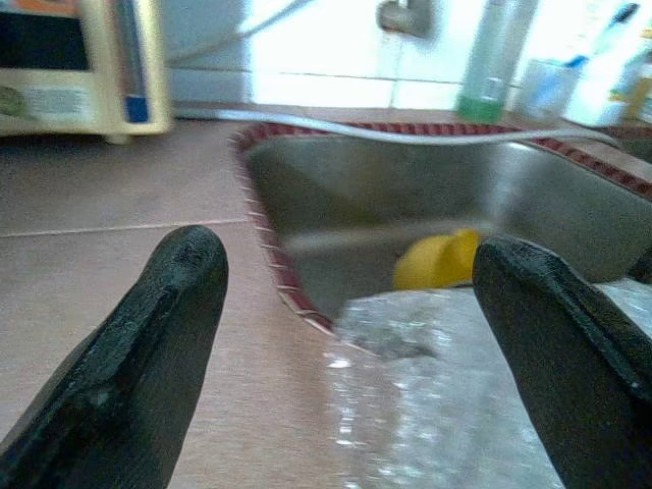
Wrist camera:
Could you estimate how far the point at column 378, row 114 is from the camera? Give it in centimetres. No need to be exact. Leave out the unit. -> 52
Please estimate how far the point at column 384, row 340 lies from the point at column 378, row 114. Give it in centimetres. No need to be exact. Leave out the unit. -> 44
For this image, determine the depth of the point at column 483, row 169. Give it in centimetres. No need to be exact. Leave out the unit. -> 54
